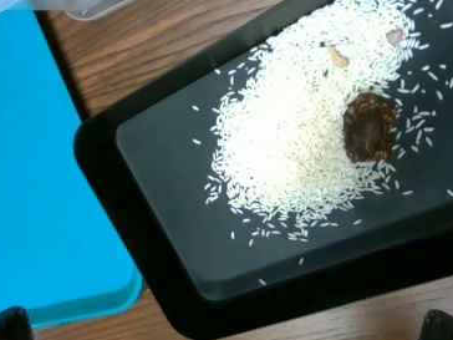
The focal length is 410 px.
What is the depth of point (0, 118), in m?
0.345
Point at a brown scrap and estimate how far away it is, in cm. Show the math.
Location: (371, 113)
Opposite edges: (370, 94), (370, 160)
Apparent size = 160 - 94 = 66 px
True size ~ 4.1 cm
Depth = focal length * true size / apparent size = 410 * 4.1 / 66 = 25.5 cm
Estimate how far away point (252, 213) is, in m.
0.305
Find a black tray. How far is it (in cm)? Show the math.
Location: (427, 236)
Opposite edges: (267, 13), (371, 296)
Apparent size = sqrt((371 - 267)**2 + (296 - 13)**2) = 302 px
True size ~ 19.5 cm
Depth = focal length * true size / apparent size = 410 * 19.5 / 302 = 26.5 cm
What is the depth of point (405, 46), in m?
0.242
